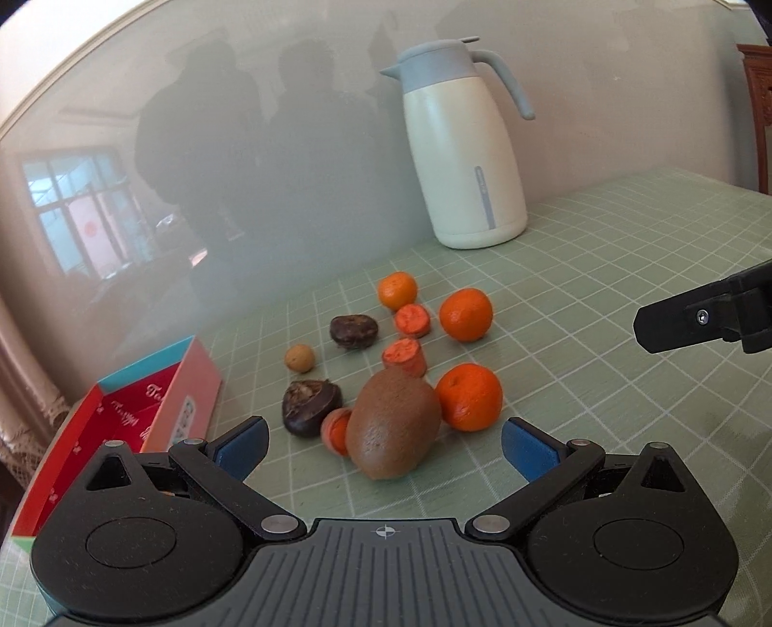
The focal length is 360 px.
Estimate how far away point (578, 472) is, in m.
0.075
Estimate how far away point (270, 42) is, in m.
0.371
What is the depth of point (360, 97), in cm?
43.8
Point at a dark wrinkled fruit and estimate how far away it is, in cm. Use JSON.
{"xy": [307, 401], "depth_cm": 24.8}
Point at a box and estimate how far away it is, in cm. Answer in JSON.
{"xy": [178, 377], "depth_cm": 27.5}
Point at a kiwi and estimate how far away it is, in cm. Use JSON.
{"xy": [395, 418], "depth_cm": 18.3}
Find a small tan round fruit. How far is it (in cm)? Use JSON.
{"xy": [298, 358], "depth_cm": 31.8}
